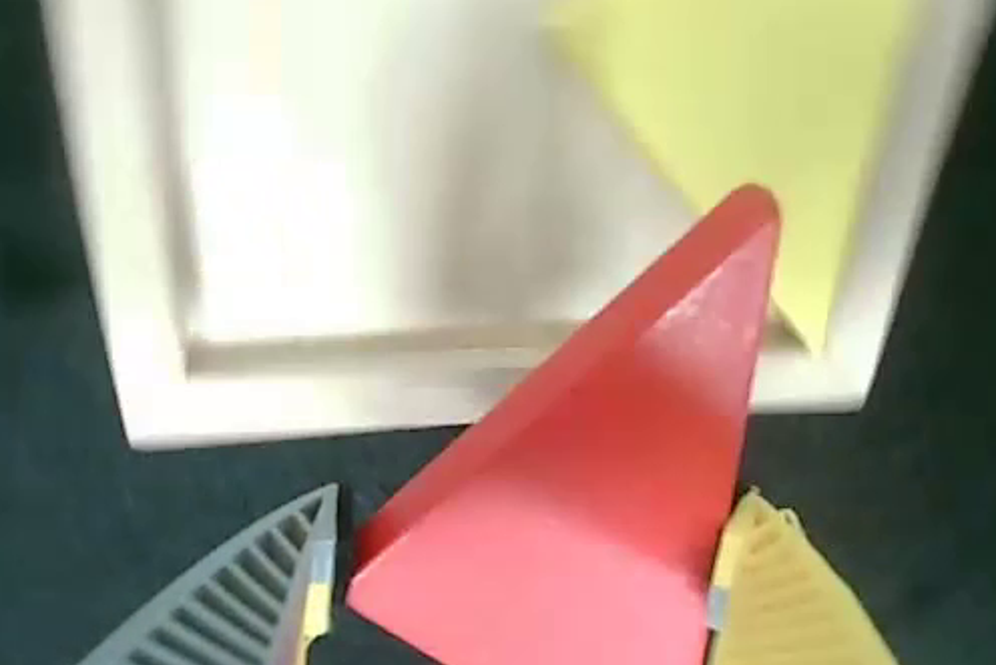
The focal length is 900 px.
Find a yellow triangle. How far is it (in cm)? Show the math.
Position in the image: (764, 43)
Edges: (550, 23), (884, 127)
Apparent span = √((884 - 550)² + (127 - 23)²) = 350 px
Actual span ≈ 5.8 cm
Distance = focal length · actual span / apparent span = 900 · 5.8 / 350 = 14.9 cm
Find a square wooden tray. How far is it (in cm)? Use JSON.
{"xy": [133, 264], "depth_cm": 14.9}
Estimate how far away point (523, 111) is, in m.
0.143
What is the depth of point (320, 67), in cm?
13.9
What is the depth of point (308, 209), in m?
0.148
